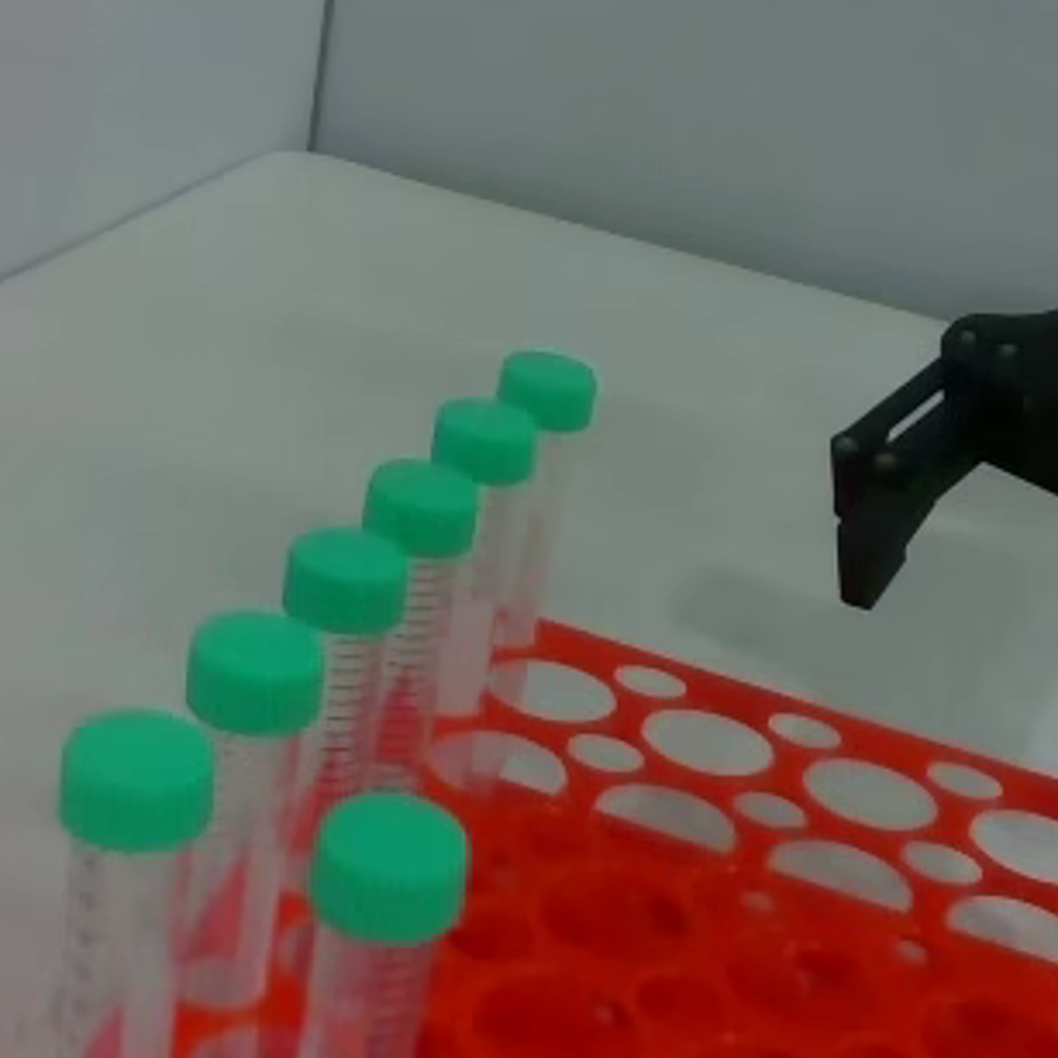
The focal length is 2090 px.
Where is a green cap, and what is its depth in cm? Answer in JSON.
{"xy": [387, 852], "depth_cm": 27.7}
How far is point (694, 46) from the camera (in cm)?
90.0
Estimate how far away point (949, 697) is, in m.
0.602
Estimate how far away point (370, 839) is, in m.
0.279
